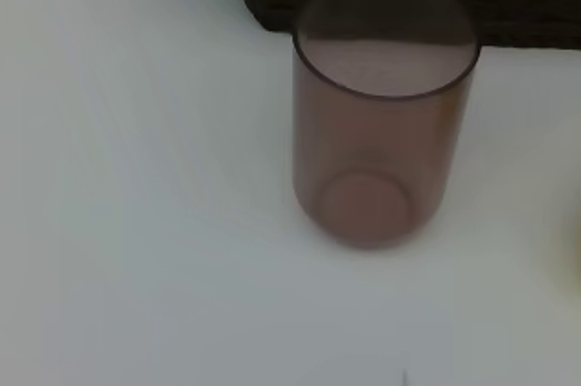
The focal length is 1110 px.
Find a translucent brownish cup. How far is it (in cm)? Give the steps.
Pixel: (385, 46)
Opposite edges: (295, 111), (462, 111)
Size in the image = 462 - 295 = 167 px
Real size ~ 6.1 cm
Distance = focal length * real size / size in the image = 1110 * 6.1 / 167 = 40.5 cm
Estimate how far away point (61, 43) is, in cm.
53.2
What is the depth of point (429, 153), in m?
0.409
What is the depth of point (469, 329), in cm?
43.2
